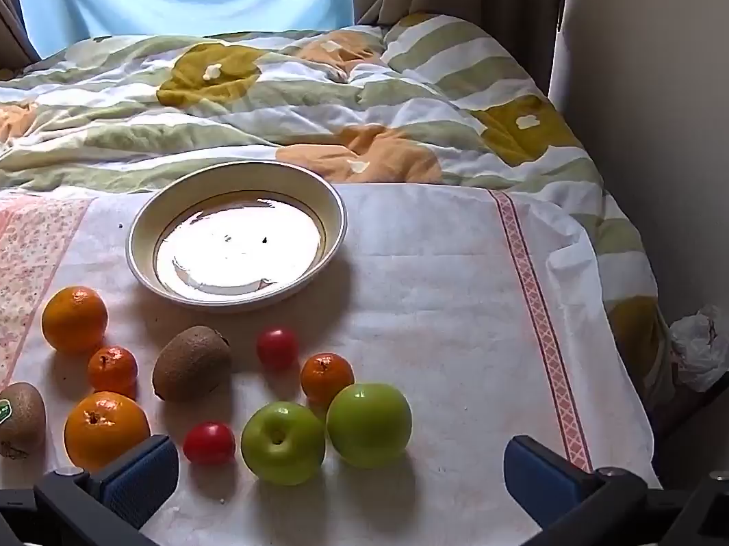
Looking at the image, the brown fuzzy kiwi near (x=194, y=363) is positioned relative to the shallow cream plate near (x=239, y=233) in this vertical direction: down.
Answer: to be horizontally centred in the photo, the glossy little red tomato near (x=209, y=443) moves right.
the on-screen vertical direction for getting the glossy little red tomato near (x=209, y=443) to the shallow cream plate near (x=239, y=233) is up
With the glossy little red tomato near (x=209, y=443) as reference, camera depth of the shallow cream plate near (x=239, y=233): farther.
